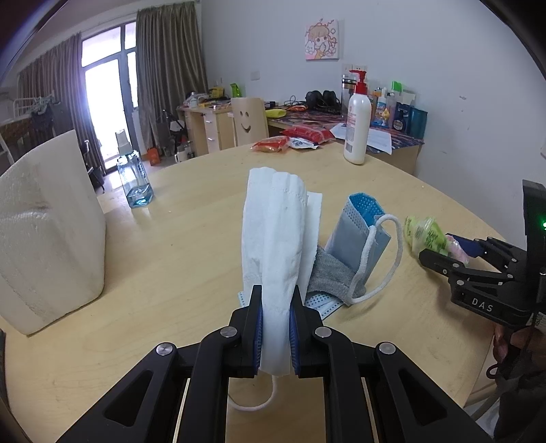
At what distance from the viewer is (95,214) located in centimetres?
20.6

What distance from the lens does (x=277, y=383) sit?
0.113 meters

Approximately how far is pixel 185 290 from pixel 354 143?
15.04 inches

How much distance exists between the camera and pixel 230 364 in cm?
6.0

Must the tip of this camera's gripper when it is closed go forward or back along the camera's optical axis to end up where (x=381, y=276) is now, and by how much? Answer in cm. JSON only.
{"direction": "forward", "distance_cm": 4.8}

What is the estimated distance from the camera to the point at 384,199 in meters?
0.286

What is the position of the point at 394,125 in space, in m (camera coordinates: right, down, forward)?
(0.562, -0.521, 0.758)

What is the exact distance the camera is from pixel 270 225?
12.2 centimetres

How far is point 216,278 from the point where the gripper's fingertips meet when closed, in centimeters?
7.4

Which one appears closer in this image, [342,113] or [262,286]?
[262,286]

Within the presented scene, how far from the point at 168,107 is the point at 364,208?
3.554 metres

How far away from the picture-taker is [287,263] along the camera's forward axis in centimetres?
10.8

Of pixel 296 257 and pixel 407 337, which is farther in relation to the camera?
pixel 407 337

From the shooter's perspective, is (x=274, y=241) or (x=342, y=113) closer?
(x=274, y=241)

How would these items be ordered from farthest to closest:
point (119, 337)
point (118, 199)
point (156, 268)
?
point (118, 199)
point (156, 268)
point (119, 337)

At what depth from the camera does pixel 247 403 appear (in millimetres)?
102

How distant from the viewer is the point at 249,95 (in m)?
1.805

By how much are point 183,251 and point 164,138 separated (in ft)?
10.260

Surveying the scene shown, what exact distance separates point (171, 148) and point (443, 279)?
3331 millimetres

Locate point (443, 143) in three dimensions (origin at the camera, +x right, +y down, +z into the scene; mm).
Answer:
(771, -430, 653)

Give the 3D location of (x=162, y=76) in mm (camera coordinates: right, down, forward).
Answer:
(-1702, -2452, 2154)

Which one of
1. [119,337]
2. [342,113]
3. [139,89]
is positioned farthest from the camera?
[139,89]

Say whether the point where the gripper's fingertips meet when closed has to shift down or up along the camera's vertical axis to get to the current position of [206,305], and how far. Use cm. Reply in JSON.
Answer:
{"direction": "down", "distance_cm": 2.2}

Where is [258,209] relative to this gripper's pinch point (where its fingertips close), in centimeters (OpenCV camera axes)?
(-1.0, -5.4, 0.9)

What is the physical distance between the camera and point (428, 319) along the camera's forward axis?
0.138 metres

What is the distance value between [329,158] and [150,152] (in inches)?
116.60
